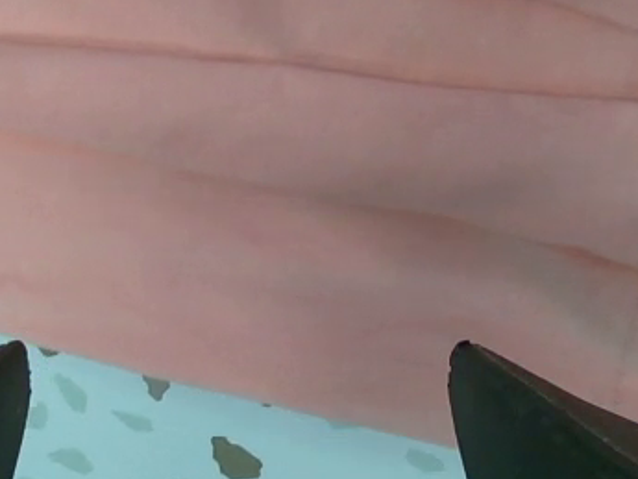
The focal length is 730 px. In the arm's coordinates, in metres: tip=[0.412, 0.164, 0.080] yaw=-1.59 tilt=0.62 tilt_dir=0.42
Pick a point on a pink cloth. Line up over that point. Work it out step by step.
Pink cloth: pixel (259, 106)
Going straight down, the gripper lands at: (307, 262)
Offset right in the picture ≈ -0.014 m
Offset up in the picture ≈ 0.044 m
Picture right, in the arm's axes = (cos(yaw), sin(yaw)) = (cos(-1.59), sin(-1.59)) = (-0.019, -1.000)
Picture up, in the arm's axes = (-sin(yaw), cos(yaw)) = (1.000, -0.019)
Move = offset right × picture right + offset up × picture up = -0.014 × (-0.019, -1.000) + 0.044 × (1.000, -0.019) = (0.044, 0.013) m
Target = tip + move = (0.412, 0.164) + (0.044, 0.013) = (0.456, 0.177) m
Length of the move = √(0.044² + 0.013²) = 0.046 m
Already lined up (within 0.02 m)? 0.046 ≥ 0.02, so no
